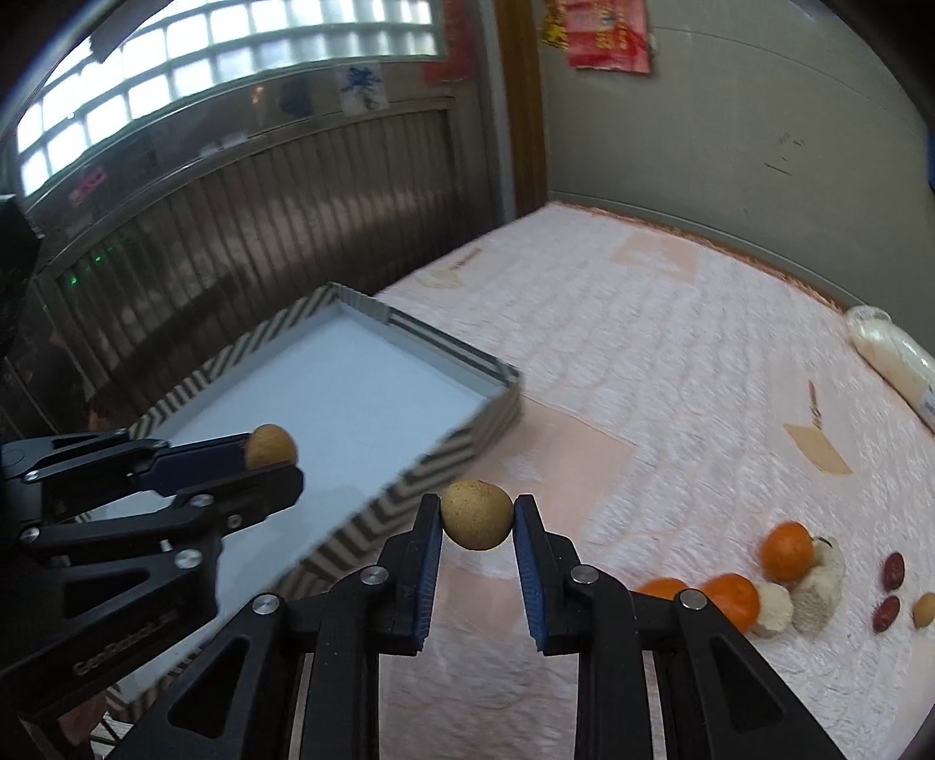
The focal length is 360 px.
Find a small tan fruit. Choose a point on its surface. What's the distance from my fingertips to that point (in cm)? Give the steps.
Where the fingertips would meet: at (472, 514), depth ≈ 12.9 cm
Small tan fruit: at (475, 507), depth ≈ 11.2 cm
Forward = object depth − fingertip depth = 11.2 − 12.9 = -1.7 cm
Right of the fingertips ≈ 0.1 cm
Down from the fingertips ≈ -0.7 cm
Straight-line distance = √(forward² + right² + down²) = √((-1.7)² + 0.1² + (-0.7)²) = 1.8 cm
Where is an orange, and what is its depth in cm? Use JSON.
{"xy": [731, 592], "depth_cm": 11.1}
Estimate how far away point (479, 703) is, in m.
0.117
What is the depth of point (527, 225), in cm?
46.7
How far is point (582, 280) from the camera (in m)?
0.336
